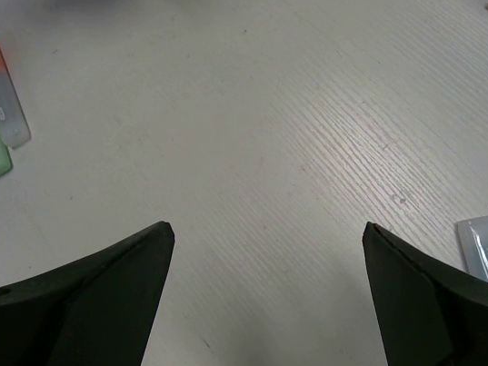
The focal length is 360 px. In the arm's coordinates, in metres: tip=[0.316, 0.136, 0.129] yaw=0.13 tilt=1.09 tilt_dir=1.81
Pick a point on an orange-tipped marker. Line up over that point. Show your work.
Orange-tipped marker: at (8, 118)
Spot straight below the gripper: (303, 244)
Gap right in the image ~ -0.268 m
Gap up in the image ~ 0.111 m
Image right, in the arm's axes = (cos(yaw), sin(yaw)) = (cos(0.13), sin(0.13)) = (0.992, 0.130)
Image up, in the arm's axes = (-sin(yaw), cos(yaw)) = (-0.130, 0.992)
Move = gap right * image right + gap up * image up = -0.268 * (0.992, 0.130) + 0.111 * (-0.130, 0.992) = (-0.280, 0.075) m
Goal = tip + move = (0.316, 0.136) + (-0.280, 0.075) = (0.036, 0.211) m
Distance to move = sqrt((-0.280)**2 + 0.075**2) = 0.290 m
Lined up before the move (within 0.02 m)? 0.290 >= 0.02, so no
